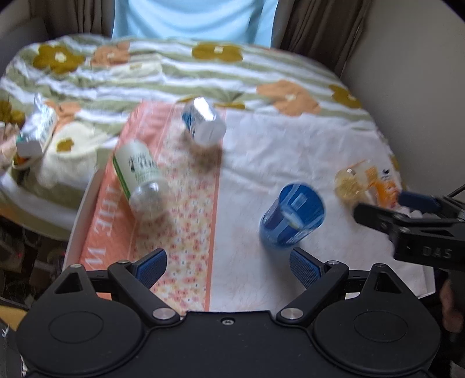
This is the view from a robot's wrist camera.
Edge to edge, how wide is the blue cup?

6.0 centimetres

need distance the flowered quilt located at 92,79 to the blue cup located at 298,211

104.6 centimetres

Which has the lower depth value, the blue cup or the flowered quilt located at 92,79?

the blue cup

